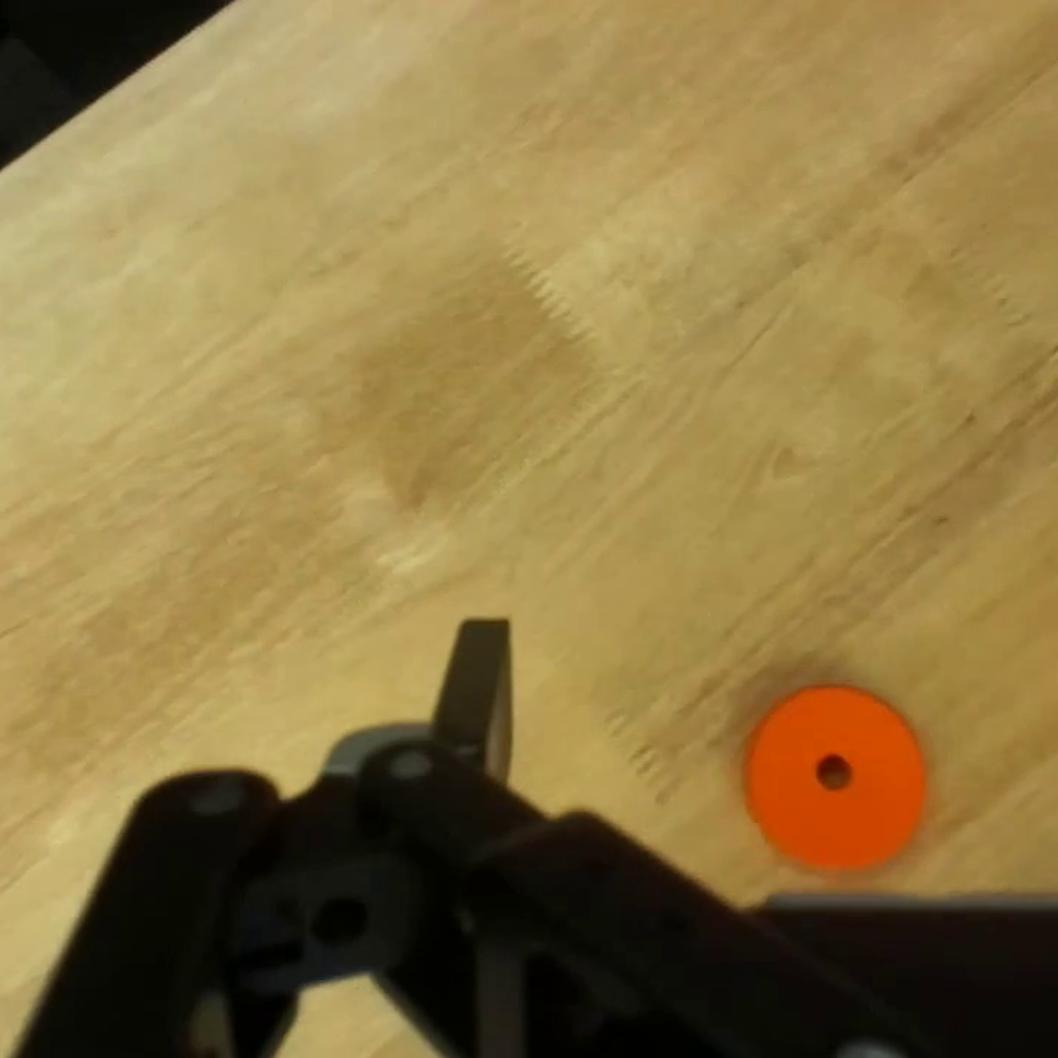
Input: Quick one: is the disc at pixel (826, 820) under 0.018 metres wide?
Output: No.
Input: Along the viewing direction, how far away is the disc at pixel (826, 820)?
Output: 222 millimetres.
